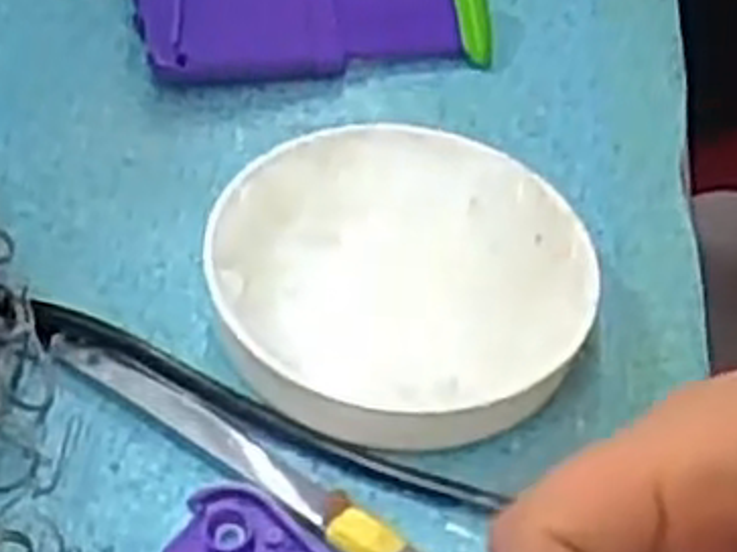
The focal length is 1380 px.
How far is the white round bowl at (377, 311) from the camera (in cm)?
39.0
